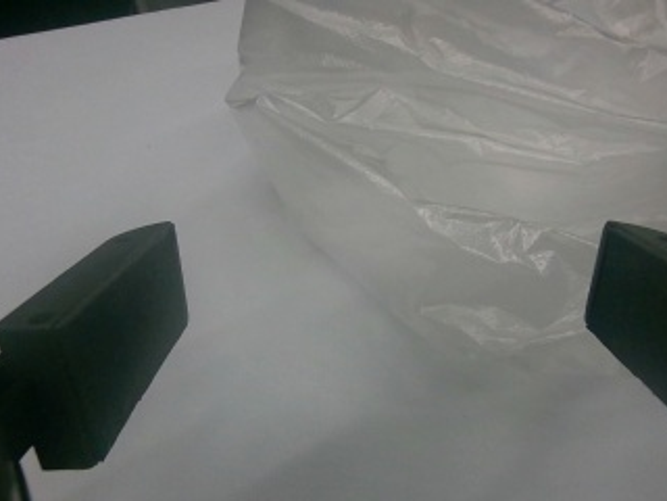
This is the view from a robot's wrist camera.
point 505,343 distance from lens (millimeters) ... 107
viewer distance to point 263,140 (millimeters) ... 158
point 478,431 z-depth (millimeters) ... 121
